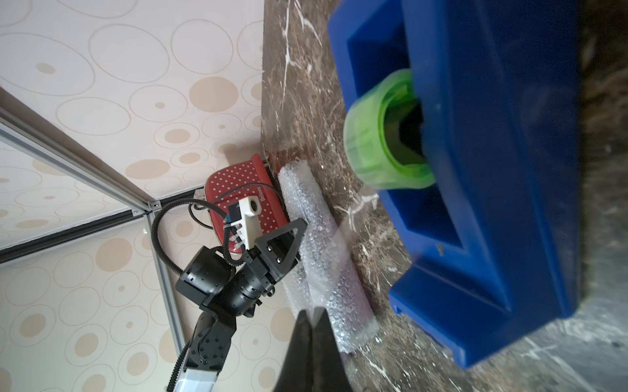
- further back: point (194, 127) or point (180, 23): point (194, 127)
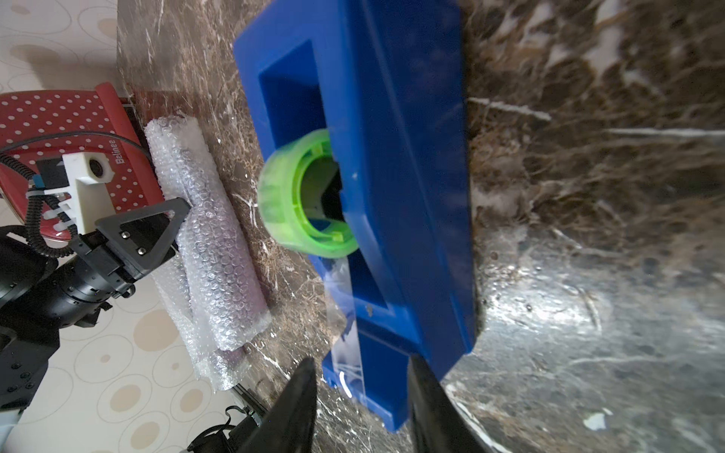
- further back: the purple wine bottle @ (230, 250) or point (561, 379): purple wine bottle @ (230, 250)
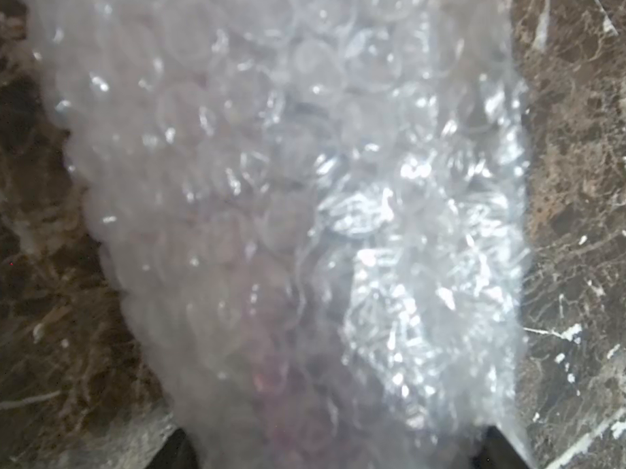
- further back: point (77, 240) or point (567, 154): point (567, 154)
